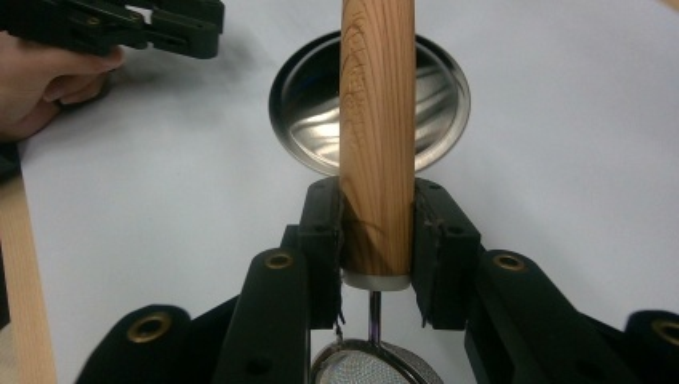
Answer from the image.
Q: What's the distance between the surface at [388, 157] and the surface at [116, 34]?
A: 20.4 cm
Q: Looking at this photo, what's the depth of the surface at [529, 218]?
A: 21.0 cm
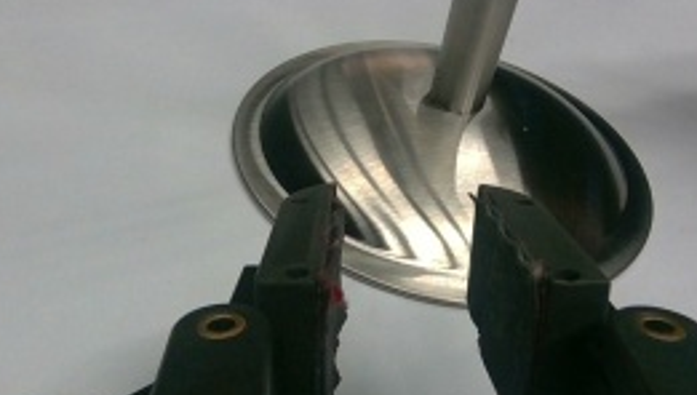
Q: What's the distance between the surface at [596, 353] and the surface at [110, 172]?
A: 15.2 cm
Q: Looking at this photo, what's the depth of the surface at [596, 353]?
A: 7.3 cm
